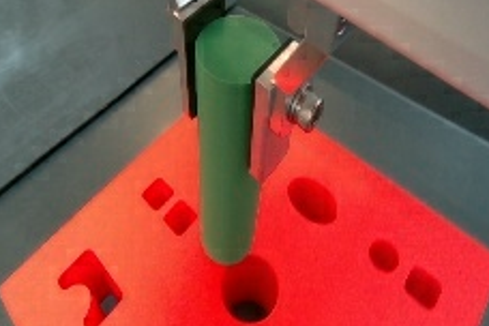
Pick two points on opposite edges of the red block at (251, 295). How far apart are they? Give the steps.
Real size ≈ 29.5 cm
Edge pixels: (3, 295), (487, 295)
Size in the image = 487 − 3 = 484 px
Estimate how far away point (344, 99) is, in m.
0.357
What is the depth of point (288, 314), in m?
0.196
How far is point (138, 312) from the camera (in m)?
0.202
